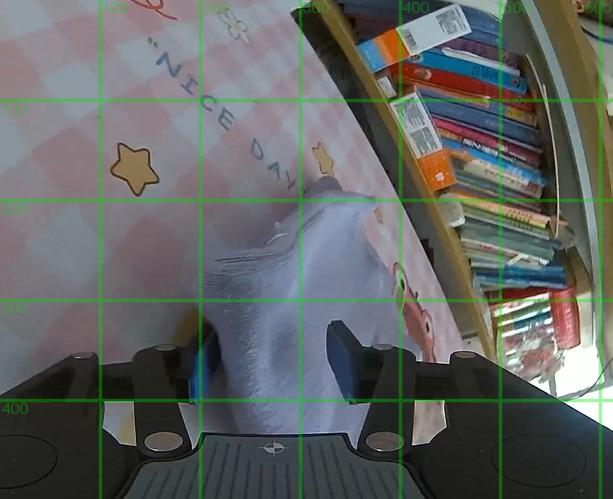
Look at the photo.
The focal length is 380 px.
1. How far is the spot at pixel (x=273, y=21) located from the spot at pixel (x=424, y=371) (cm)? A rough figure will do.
approximately 36cm
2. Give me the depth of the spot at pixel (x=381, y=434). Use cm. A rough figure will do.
approximately 6cm
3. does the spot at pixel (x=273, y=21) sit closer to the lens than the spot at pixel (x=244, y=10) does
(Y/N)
N
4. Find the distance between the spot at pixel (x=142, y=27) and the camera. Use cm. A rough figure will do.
approximately 17cm
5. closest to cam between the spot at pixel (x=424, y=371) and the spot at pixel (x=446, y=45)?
the spot at pixel (x=424, y=371)
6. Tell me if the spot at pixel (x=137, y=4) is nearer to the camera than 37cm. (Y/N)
Y
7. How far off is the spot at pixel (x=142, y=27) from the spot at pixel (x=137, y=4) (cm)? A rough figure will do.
approximately 2cm
